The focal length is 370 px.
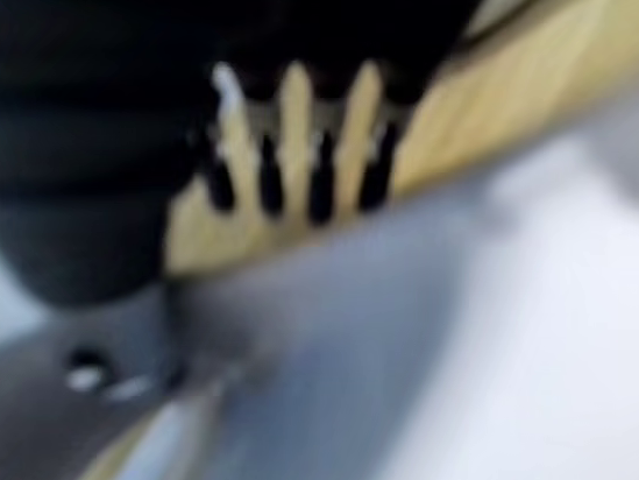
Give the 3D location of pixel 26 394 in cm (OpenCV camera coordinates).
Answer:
(-10.0, 5.3, 12.0)

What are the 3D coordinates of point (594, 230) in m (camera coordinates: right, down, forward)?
(0.125, -0.004, 0.175)

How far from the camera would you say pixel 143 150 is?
71 mm

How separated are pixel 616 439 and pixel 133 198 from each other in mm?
195

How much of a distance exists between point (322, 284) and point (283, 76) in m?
0.100

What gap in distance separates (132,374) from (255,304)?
0.056 metres

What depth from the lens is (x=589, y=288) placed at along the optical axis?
0.167 meters

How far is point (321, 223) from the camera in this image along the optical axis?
167 mm

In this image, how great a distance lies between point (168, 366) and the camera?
14.9cm

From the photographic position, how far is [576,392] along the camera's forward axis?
0.505ft

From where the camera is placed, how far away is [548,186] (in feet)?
0.606

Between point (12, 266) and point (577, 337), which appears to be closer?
point (12, 266)

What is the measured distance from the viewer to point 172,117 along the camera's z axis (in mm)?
69

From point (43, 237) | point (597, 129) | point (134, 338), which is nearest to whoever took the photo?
point (43, 237)

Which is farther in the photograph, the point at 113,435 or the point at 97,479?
the point at 97,479

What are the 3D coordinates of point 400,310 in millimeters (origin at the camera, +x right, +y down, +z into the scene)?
(38, 33, 171)

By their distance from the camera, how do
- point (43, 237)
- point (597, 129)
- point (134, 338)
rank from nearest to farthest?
point (43, 237), point (134, 338), point (597, 129)

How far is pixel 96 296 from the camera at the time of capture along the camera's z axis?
0.120m

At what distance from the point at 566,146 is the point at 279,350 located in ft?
0.562

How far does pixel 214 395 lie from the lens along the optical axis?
0.168 metres

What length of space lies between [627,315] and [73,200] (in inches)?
8.02

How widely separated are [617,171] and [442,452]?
6.00 inches
